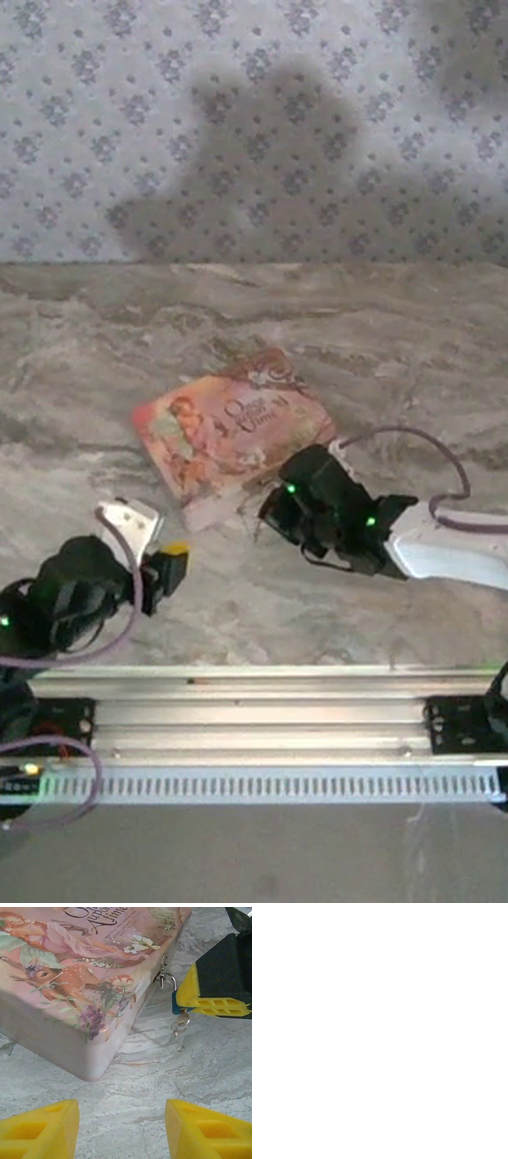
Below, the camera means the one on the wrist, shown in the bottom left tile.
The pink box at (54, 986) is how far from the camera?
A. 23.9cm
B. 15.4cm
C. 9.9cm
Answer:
B
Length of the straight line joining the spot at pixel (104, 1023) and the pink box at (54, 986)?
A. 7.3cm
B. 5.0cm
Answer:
B
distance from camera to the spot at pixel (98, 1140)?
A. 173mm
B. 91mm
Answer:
A
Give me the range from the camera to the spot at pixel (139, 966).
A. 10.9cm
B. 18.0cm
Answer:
B
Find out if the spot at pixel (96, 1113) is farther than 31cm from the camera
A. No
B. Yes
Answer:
A
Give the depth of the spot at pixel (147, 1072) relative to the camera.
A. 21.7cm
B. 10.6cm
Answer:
A
